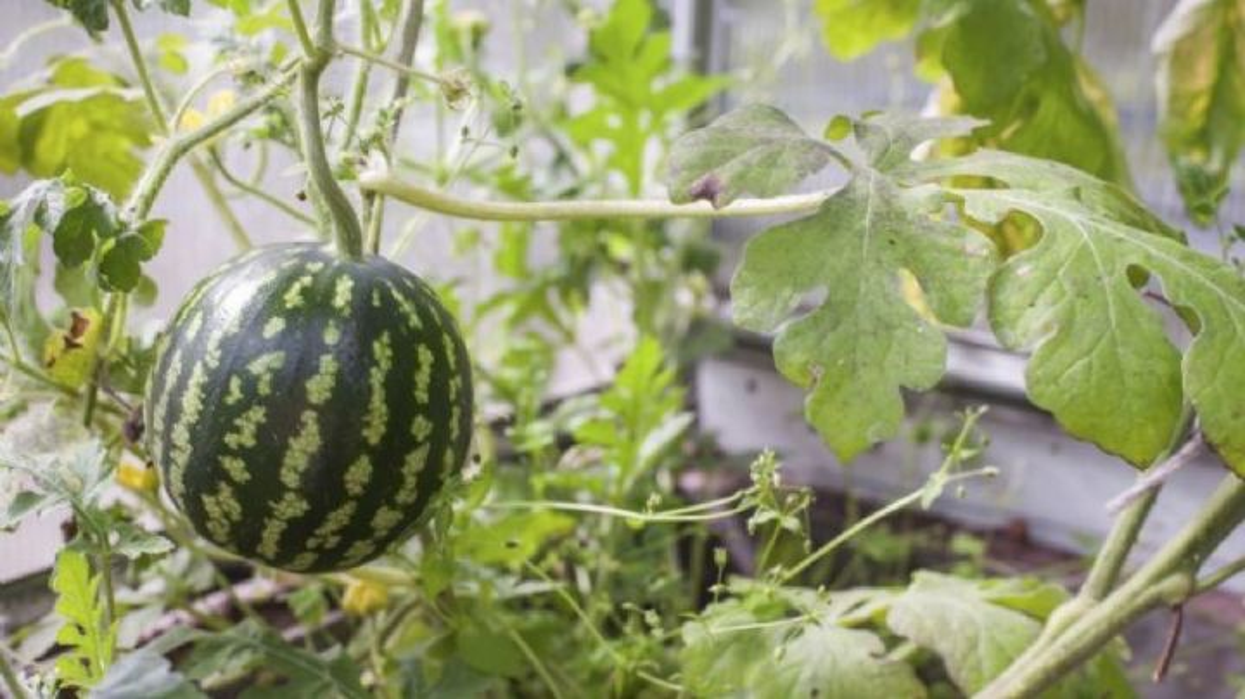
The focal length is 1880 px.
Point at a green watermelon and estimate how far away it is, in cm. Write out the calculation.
Location: (308, 407)
Edge pixels: (191, 521), (429, 289)
Size in the image = sqrt((429 - 191)**2 + (521 - 289)**2) = 332 px
Actual size ~ 15.8 cm
Depth = focal length * actual size / size in the image = 1880 * 15.8 / 332 = 89.5 cm
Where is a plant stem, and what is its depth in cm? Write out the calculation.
Location: (578, 208)
Edge pixels: (360, 184), (817, 208)
Size in the image = sqrt((817 - 360)**2 + (208 - 184)**2) = 458 px
Actual size ~ 23.5 cm
Depth = focal length * actual size / size in the image = 1880 * 23.5 / 458 = 96.5 cm
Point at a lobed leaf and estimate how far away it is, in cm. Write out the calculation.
Location: (863, 289)
Edge pixels: (822, 435), (915, 123)
Size in the image = sqrt((915 - 822)**2 + (435 - 123)**2) = 326 px
Actual size ~ 14.6 cm
Depth = focal length * actual size / size in the image = 1880 * 14.6 / 326 = 84.2 cm
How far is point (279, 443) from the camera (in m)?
0.88
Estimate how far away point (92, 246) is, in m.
0.88
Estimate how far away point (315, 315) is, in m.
0.89
